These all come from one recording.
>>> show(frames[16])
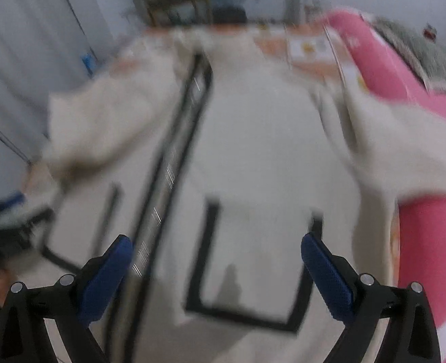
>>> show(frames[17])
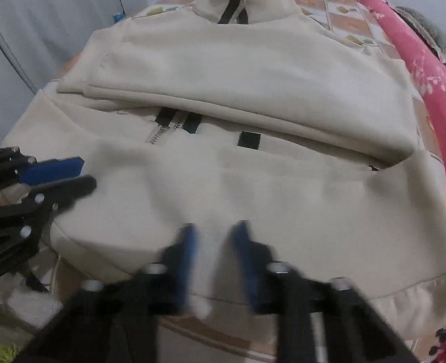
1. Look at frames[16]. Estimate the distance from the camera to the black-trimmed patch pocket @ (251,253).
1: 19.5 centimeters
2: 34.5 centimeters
1
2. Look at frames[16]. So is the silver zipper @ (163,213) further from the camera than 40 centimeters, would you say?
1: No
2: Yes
1
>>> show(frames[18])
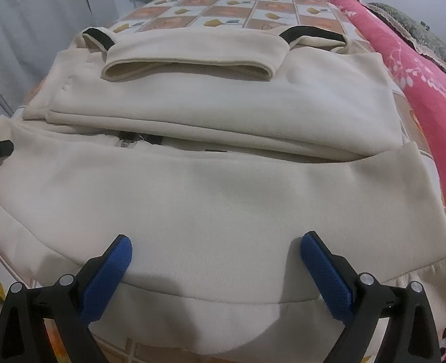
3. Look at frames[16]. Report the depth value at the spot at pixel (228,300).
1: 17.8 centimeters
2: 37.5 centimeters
1
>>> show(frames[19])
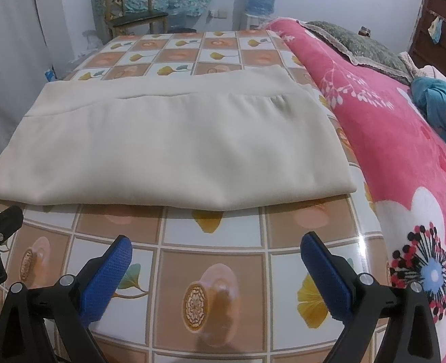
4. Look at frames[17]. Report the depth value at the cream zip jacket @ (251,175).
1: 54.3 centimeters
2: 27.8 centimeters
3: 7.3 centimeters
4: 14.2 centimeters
4
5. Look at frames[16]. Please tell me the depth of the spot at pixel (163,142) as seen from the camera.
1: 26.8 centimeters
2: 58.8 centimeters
1
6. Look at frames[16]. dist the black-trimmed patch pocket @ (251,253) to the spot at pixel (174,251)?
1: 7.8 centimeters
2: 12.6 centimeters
1
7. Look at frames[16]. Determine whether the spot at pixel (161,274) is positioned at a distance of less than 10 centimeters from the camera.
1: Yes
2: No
2
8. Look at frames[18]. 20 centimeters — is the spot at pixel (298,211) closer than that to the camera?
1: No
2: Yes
2
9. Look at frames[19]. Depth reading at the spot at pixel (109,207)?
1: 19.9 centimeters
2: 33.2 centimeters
1
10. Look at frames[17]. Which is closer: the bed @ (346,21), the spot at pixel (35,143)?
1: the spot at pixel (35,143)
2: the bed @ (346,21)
1
